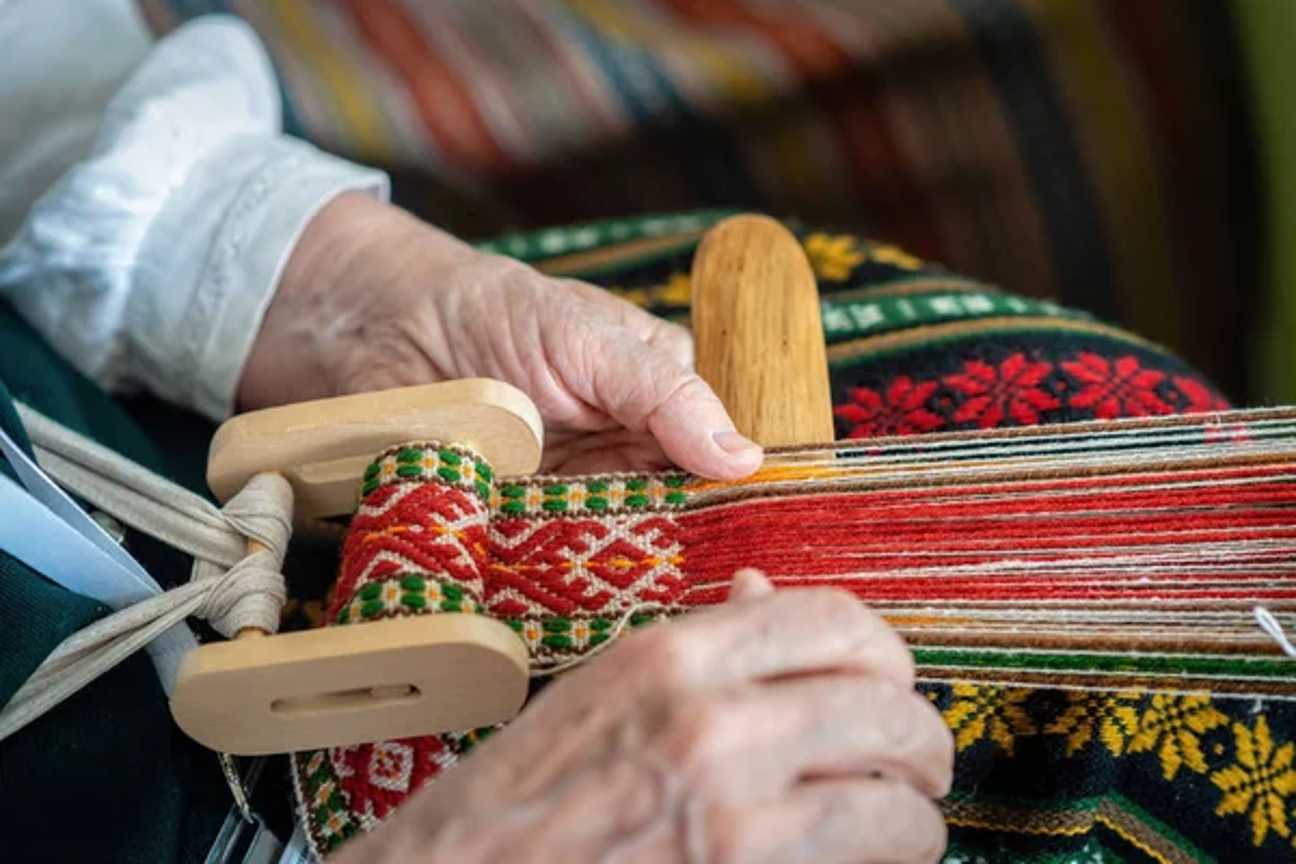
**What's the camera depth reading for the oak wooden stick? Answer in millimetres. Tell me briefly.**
Somewhere near 553mm.

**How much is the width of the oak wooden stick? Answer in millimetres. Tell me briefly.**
About 38mm, judging by the image.

